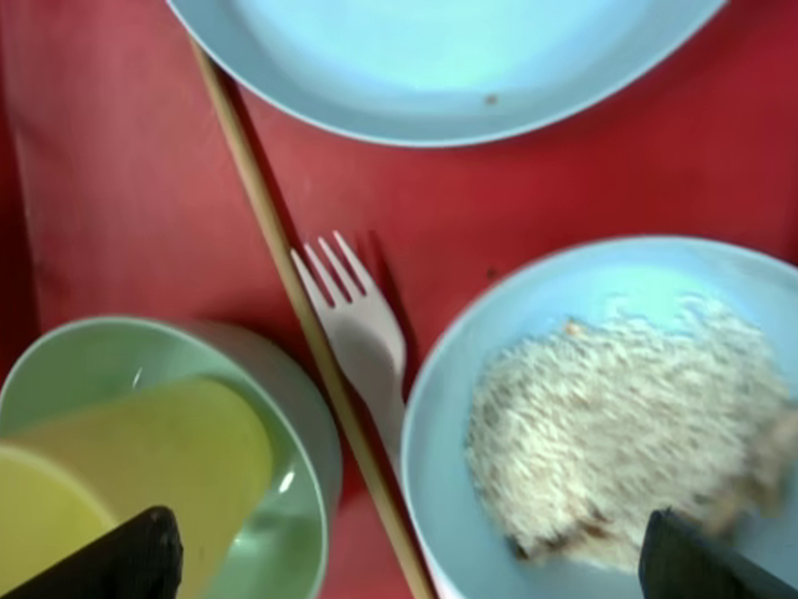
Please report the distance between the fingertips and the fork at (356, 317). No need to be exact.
11 centimetres
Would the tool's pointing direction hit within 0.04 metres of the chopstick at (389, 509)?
no
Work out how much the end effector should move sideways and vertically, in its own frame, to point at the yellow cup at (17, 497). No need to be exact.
left: 10 centimetres, down: 3 centimetres
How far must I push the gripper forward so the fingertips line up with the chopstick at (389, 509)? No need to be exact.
9 centimetres
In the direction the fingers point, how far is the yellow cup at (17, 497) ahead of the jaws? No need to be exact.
4 centimetres
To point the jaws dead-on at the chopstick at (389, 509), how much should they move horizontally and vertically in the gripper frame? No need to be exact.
left: 1 centimetre, down: 8 centimetres
